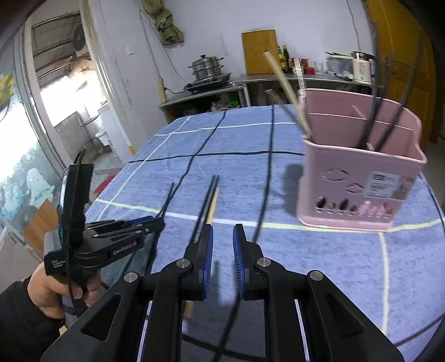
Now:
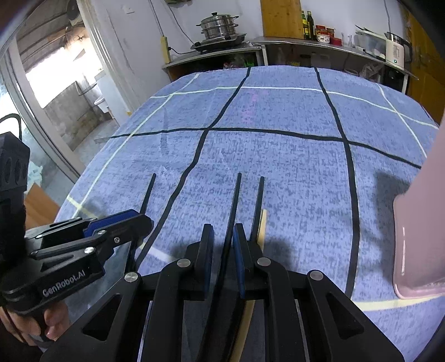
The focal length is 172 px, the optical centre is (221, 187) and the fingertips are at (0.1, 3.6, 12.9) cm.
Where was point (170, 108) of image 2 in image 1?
[170, 143]
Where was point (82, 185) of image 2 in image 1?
[106, 196]
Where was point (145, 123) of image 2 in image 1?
[154, 153]
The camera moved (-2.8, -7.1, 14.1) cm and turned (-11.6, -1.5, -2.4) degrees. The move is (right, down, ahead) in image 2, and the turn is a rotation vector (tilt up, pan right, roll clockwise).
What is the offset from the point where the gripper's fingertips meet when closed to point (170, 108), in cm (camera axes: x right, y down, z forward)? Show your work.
In image 1: (170, 143)
Lens distortion: too large to triangulate
Estimated depth ≈ 29.5 cm
Right of the camera ≈ -9.7 cm
Down from the camera ≈ -15.2 cm
Offset = (right, down, depth) - fingertips = (-9.7, -15.2, 29.5) - (0.1, 3.6, 12.9) = (-9.8, -18.8, 16.6) cm
Between the fingers? no
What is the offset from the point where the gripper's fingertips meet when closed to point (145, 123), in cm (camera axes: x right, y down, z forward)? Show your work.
In image 1: (154, 153)
Lens distortion: too large to triangulate
Estimated depth ≈ 28.5 cm
Right of the camera ≈ -14.2 cm
Down from the camera ≈ -12.0 cm
Offset = (right, down, depth) - fingertips = (-14.2, -12.0, 28.5) - (0.1, 3.6, 12.9) = (-14.3, -15.6, 15.6) cm
Between the fingers? no
